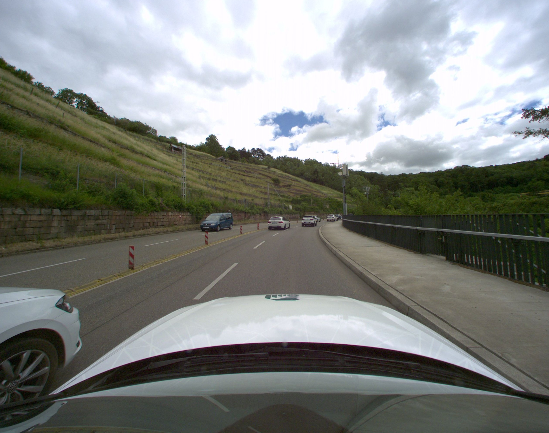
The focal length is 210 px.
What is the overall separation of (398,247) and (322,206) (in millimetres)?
71900

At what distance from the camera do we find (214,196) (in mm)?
34690

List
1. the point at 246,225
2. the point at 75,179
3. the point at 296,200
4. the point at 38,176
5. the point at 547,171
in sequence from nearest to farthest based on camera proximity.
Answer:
the point at 547,171 → the point at 38,176 → the point at 75,179 → the point at 246,225 → the point at 296,200

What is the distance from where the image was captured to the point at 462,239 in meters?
5.30

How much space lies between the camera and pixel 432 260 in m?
6.02

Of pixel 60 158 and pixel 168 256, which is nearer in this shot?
pixel 168 256

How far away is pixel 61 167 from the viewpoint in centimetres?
1255

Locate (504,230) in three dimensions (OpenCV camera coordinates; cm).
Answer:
(474, 27, 424)

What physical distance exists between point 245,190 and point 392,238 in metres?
48.7

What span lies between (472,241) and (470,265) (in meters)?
0.61

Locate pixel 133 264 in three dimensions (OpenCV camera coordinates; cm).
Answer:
(-455, 153, 694)

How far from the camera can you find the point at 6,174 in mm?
10114

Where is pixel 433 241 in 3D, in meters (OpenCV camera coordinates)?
(4.90, 0.75, 6.39)

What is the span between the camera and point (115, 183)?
49.5 feet

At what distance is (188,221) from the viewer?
22.0 metres

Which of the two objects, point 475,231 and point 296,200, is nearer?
point 475,231

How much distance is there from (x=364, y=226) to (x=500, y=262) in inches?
359

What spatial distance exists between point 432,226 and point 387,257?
1.67 metres

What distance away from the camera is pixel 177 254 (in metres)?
8.29

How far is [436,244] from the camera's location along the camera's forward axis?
20.6ft

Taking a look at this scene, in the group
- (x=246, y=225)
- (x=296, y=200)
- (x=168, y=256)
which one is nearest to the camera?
(x=168, y=256)

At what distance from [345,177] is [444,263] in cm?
3041

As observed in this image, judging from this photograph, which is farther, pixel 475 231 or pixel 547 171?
pixel 547 171
